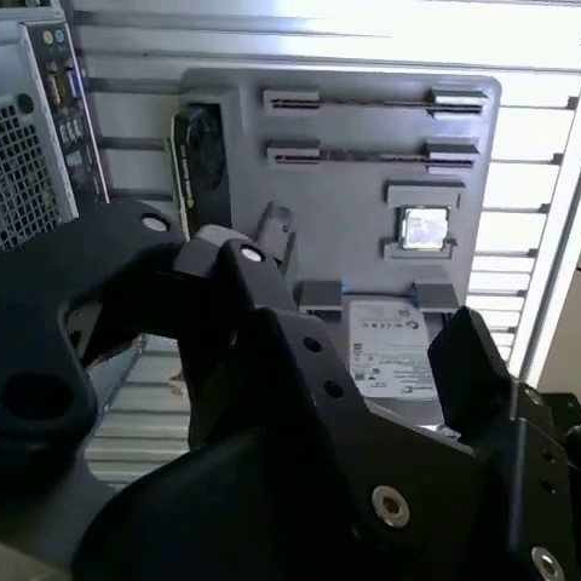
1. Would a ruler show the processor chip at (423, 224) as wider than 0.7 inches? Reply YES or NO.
YES
